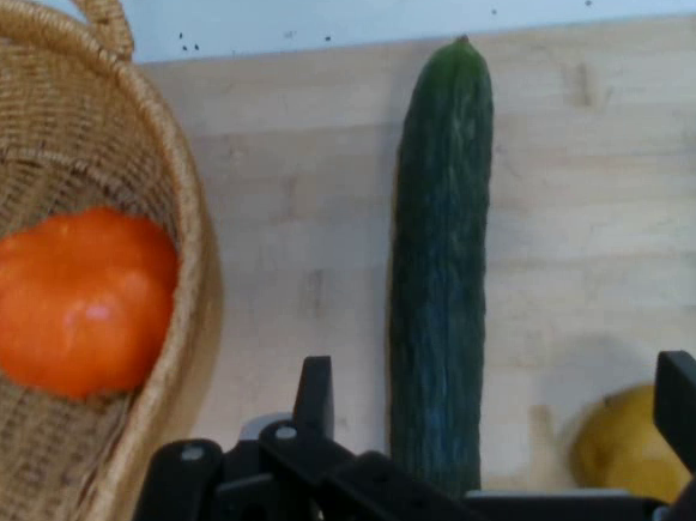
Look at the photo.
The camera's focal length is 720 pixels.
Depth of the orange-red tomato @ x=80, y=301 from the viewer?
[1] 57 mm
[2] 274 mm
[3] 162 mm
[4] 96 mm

2

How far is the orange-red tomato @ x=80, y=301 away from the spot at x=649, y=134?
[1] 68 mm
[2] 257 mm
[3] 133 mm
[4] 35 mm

2

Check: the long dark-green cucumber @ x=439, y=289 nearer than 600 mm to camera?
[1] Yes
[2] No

1

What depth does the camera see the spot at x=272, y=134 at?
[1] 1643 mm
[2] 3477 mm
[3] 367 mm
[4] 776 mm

3

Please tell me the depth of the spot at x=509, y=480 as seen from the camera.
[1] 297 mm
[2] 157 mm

1

